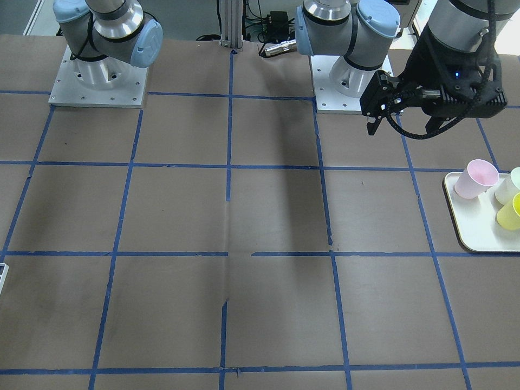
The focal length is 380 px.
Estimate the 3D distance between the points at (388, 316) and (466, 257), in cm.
24.5
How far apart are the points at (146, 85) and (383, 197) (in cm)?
73.0
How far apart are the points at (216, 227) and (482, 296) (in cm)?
61.3
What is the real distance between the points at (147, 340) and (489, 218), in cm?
84.4
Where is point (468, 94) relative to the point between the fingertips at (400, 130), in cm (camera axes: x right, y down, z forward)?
0.2, -0.4, -18.1
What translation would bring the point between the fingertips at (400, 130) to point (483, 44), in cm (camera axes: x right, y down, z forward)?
2.1, -5.8, -17.4
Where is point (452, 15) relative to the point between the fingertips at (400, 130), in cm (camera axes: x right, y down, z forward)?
-1.7, -8.4, -18.4
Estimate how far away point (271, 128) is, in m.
1.038
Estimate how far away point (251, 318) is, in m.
0.785
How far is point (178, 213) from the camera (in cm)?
90.0
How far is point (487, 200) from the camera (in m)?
0.950
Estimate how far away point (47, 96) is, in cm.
105.4
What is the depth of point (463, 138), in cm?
105.2
